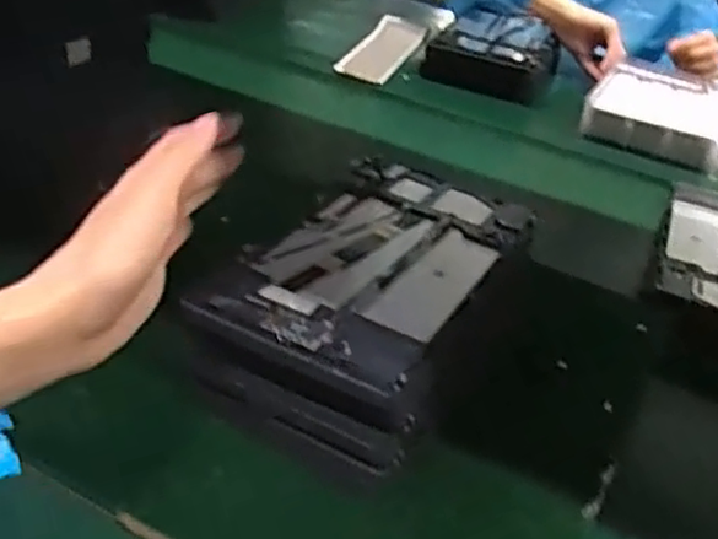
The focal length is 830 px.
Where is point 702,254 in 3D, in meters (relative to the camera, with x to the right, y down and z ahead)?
(0.327, -0.013, 0.766)

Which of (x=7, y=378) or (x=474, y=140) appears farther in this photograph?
(x=474, y=140)

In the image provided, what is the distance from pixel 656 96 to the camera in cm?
107.1

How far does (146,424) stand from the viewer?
535 millimetres

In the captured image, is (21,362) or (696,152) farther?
(696,152)

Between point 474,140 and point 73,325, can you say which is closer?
point 73,325

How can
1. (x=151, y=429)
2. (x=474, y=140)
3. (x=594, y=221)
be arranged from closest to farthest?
(x=151, y=429), (x=594, y=221), (x=474, y=140)

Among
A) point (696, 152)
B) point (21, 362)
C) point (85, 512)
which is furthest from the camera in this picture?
point (696, 152)

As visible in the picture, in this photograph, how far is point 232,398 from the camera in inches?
20.92

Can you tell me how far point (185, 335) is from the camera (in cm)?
53.2

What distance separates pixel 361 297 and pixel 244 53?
2.364 ft

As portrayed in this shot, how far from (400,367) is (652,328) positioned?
0.997 feet

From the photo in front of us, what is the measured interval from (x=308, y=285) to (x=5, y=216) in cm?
28.7

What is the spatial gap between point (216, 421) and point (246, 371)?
0.036 meters

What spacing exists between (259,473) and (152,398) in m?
0.081

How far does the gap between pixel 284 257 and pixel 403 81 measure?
641 millimetres

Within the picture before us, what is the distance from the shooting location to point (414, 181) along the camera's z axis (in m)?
0.674

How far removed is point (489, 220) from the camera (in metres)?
0.629

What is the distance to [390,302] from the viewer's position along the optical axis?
0.543m

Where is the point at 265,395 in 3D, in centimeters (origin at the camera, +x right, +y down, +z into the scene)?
(-5.6, 7.7, 52.8)

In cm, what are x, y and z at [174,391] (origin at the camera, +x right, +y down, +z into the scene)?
(-11.3, 7.4, 53.5)

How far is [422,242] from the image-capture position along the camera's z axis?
603mm

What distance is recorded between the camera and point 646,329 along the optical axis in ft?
2.243
